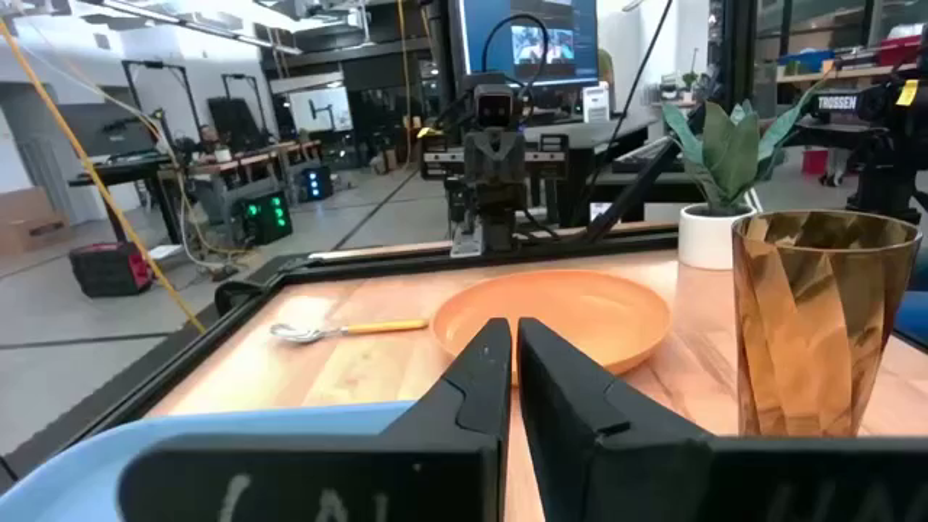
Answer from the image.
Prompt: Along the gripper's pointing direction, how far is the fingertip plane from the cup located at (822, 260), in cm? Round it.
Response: 14 centimeters

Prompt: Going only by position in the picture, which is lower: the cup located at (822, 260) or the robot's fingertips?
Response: The robot's fingertips

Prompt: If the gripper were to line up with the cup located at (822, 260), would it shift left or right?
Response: Right

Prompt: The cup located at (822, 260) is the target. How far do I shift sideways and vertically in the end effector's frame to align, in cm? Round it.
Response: Right: 18 centimeters; down: 3 centimeters

